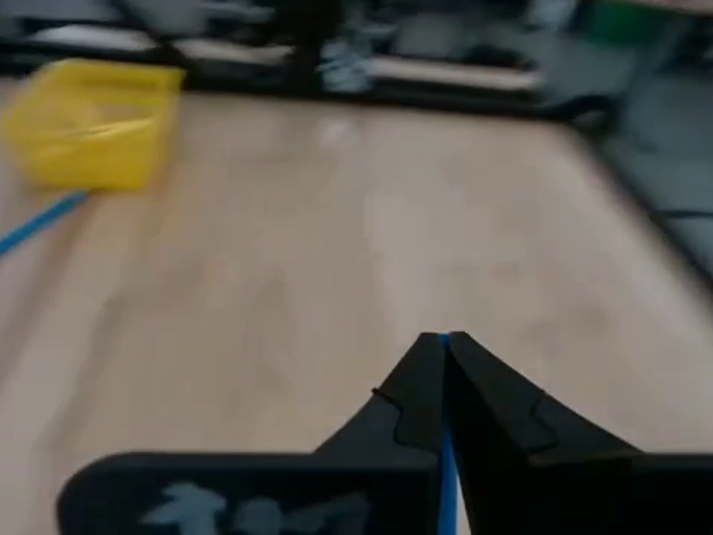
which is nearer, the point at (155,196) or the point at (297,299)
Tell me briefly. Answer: The point at (297,299) is the nearer one.
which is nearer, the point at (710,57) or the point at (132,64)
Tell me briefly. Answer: The point at (132,64) is the nearer one.
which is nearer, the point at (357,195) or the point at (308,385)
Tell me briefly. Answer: The point at (308,385) is the nearer one.
